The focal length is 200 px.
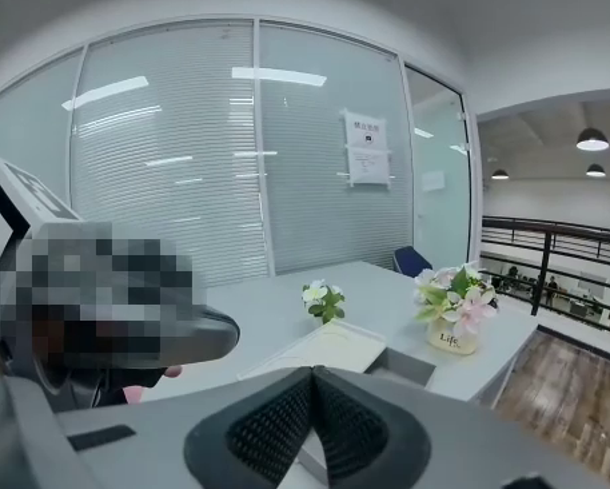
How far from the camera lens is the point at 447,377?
0.287m

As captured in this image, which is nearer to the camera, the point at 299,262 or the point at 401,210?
the point at 299,262

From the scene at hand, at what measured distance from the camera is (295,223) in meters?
1.159

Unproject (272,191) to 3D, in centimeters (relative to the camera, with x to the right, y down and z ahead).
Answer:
(-17.6, -29.2, 110.0)

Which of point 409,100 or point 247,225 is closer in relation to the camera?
point 247,225

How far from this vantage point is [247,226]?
106.5 cm

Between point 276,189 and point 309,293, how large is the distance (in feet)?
2.534

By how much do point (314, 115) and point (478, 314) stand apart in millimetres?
1269

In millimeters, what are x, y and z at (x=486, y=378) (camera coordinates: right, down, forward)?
(350, 247, 251)

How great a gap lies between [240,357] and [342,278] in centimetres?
65.0

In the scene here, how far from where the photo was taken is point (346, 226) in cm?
126.5

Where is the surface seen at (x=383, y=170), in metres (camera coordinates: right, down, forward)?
(0.539, -0.522, 1.322)

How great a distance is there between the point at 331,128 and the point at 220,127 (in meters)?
0.643

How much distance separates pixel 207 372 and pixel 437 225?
199.8 cm

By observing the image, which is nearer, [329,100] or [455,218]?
[329,100]

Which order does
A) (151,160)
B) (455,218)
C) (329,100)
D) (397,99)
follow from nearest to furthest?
(151,160) → (329,100) → (397,99) → (455,218)

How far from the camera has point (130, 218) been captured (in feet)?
2.796

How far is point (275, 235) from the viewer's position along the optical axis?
1.126m

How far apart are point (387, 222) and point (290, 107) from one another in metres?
0.972

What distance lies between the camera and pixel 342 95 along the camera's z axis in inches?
46.36

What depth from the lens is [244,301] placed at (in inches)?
30.69

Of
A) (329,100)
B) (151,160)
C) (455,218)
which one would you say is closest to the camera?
(151,160)

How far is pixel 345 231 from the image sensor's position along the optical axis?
126.5cm
